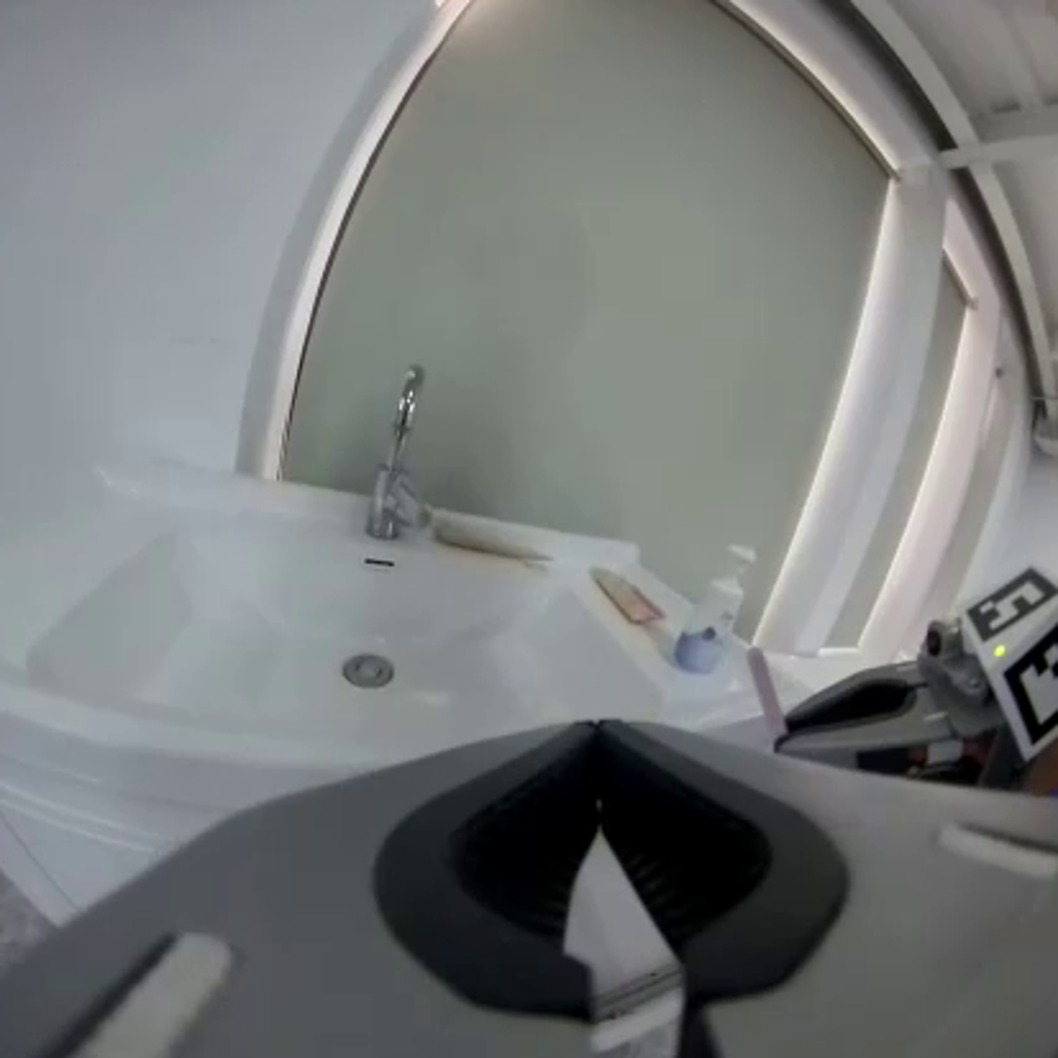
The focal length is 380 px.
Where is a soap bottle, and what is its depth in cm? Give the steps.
Pixel: (700, 646)
Edges: (689, 669), (749, 550)
Span in pixels = sqrt((749 - 689)^2 + (669 - 550)^2) = 133 px
Physical span ≈ 16.6 cm
Distance = focal length * physical span / span in pixels = 380 * 16.6 / 133 = 47.4 cm
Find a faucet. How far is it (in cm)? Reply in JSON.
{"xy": [393, 508], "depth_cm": 51.9}
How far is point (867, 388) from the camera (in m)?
1.135
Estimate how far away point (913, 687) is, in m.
0.192
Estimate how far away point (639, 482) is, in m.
0.965
